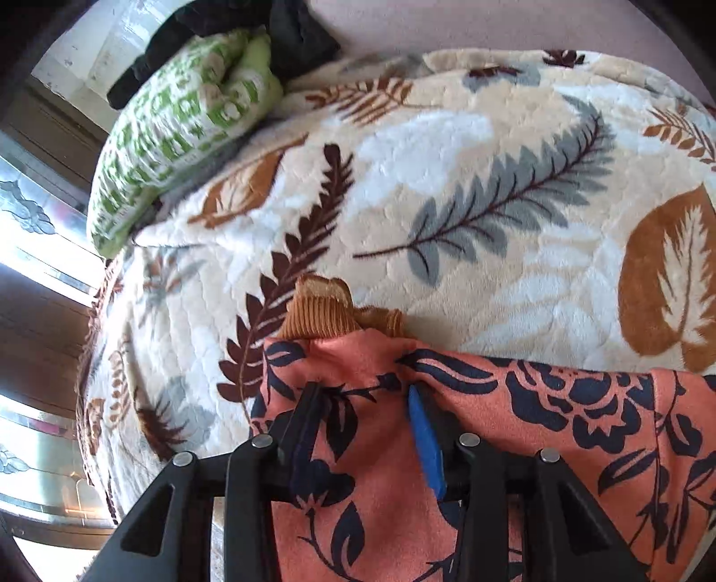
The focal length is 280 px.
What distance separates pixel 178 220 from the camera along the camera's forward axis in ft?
0.91

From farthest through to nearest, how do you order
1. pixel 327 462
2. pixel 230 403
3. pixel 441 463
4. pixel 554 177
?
pixel 230 403, pixel 554 177, pixel 327 462, pixel 441 463

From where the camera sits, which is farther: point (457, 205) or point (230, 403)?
point (230, 403)

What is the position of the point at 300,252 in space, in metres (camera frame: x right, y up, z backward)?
(-0.045, 0.045, -0.189)

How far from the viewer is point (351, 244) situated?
0.17 metres

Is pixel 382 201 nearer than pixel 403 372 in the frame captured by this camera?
No

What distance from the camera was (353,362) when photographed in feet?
0.38

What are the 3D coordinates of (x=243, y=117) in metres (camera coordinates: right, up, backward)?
(-0.137, 0.226, -0.232)

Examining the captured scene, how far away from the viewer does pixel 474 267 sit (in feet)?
0.45

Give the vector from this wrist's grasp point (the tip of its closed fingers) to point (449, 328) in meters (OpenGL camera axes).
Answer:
(0.042, 0.030, -0.005)

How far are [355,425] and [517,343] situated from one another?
0.278 feet

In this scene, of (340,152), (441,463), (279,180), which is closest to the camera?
(441,463)

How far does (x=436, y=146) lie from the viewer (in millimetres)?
169

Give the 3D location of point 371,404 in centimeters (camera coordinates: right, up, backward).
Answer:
(0.3, -3.7, -11.1)

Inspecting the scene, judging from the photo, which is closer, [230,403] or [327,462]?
[327,462]

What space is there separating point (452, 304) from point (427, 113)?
17.7cm

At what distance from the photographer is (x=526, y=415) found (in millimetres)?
90

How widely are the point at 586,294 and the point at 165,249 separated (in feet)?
1.42

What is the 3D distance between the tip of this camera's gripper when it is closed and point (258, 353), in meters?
0.09

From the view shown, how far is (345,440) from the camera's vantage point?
10.7 cm

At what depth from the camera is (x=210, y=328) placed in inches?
8.09

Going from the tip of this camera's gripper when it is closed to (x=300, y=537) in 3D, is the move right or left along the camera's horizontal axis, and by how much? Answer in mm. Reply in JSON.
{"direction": "left", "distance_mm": 27}

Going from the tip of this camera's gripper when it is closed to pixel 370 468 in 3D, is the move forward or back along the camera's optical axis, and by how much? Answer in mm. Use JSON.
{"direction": "back", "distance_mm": 28}

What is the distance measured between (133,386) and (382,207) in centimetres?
31.1

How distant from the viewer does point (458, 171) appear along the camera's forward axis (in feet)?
0.52

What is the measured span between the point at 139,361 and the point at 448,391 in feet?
1.10

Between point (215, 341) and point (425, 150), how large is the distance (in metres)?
0.22
